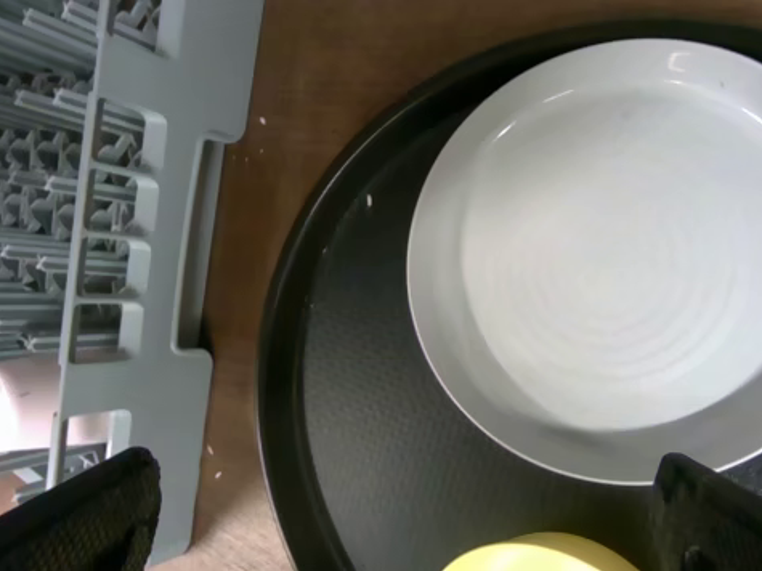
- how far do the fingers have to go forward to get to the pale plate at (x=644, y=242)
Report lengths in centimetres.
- roughly 14.7 centimetres
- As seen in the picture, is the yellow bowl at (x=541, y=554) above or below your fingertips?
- below
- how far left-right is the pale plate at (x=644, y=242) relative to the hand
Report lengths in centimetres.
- right: 10.6 centimetres
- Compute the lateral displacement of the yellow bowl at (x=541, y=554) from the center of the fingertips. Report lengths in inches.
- right: 2.2 inches
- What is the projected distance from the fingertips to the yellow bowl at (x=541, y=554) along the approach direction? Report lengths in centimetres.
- roughly 7.6 centimetres
